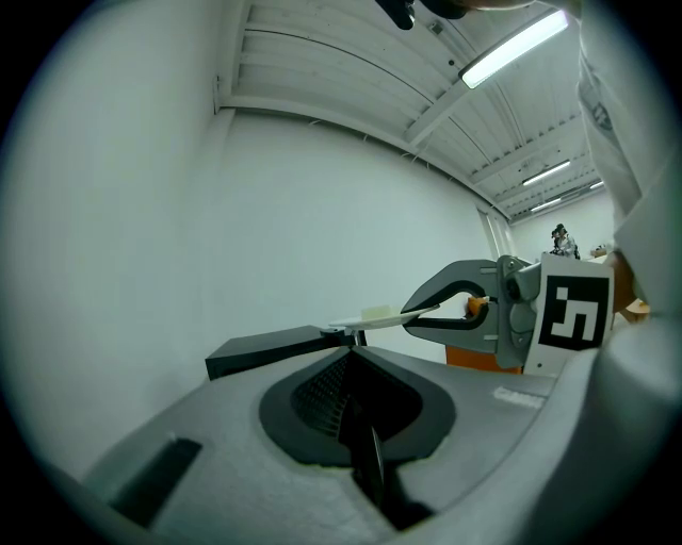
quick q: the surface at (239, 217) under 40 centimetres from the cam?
nope

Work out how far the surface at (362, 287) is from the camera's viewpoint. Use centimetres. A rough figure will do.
103 centimetres

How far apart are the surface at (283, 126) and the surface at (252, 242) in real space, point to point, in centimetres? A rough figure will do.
110 centimetres

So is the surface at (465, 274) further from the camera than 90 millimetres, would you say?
yep

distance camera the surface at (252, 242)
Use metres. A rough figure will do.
0.79 metres

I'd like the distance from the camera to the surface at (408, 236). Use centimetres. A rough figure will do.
135 centimetres

